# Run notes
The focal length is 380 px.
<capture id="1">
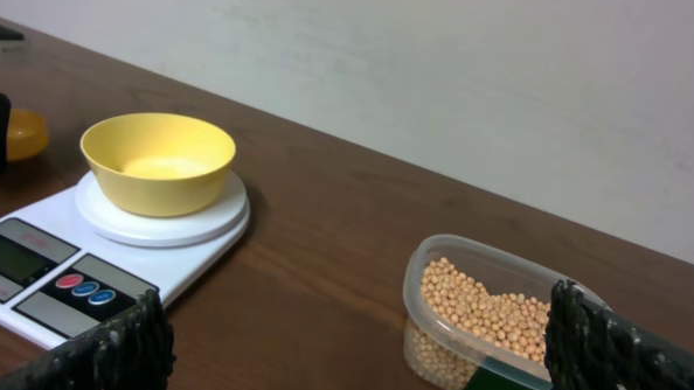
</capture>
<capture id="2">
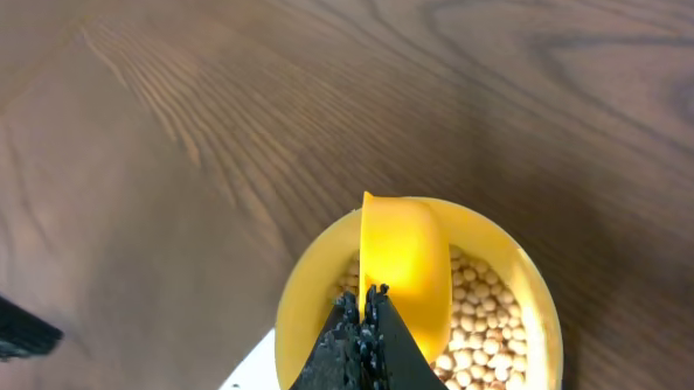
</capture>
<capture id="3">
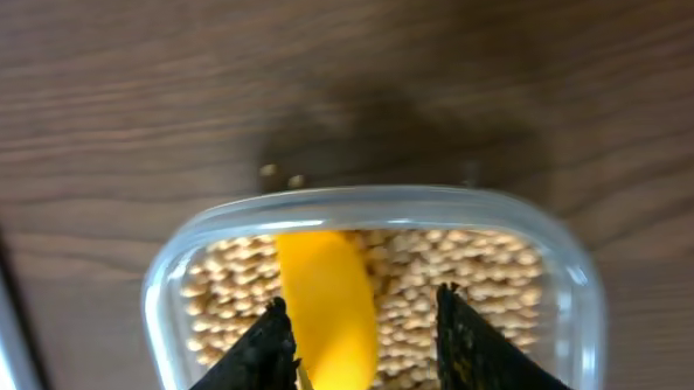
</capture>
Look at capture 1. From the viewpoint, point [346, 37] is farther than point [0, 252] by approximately 28.5 cm.
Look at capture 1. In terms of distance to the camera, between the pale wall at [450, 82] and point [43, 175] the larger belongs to the pale wall at [450, 82].
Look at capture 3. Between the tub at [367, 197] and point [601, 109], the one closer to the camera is the tub at [367, 197].
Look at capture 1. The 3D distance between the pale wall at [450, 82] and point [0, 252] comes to 51.7 cm.
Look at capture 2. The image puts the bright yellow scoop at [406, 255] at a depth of 10.9 cm.
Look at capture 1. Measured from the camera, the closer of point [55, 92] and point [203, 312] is point [203, 312].
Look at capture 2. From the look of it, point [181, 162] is 39.4 cm from the camera.
